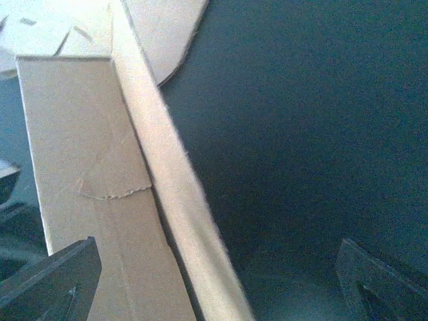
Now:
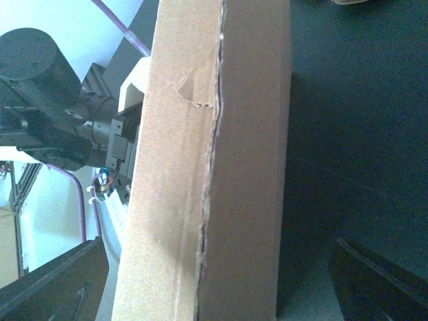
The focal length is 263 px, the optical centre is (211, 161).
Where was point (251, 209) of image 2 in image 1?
moved
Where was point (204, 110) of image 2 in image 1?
moved
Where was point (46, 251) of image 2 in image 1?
out of view
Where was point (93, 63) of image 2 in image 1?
out of view
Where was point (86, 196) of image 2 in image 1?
out of view
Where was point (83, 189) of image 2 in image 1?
out of view
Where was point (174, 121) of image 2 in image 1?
moved
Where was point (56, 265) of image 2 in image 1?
on the gripper
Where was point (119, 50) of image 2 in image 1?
out of view
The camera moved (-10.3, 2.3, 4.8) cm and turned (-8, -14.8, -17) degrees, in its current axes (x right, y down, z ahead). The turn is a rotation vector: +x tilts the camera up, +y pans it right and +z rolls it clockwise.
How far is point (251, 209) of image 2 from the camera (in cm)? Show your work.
Same point in image 1: it moved, so can't triangulate
Depth by eye ≈ 8.8 cm
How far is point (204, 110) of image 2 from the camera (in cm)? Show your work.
Same point in image 1: it moved, so can't triangulate
Depth by eye ≈ 9.6 cm
